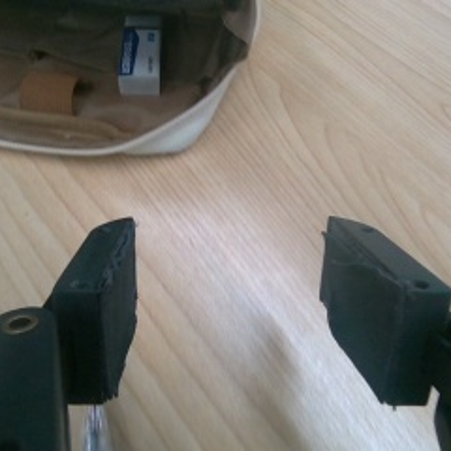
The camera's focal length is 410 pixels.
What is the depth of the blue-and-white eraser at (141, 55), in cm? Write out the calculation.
Real size: about 1.6 cm
Edge pixels: (123, 54), (159, 56)
Size in pixels = sqrt((159 - 123)^2 + (56 - 54)^2) = 36 px
Distance = focal length * real size / size in pixels = 410 * 1.6 / 36 = 18.2 cm
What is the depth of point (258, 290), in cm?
15.0
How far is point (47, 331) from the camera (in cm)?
6.5
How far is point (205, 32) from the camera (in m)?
0.194
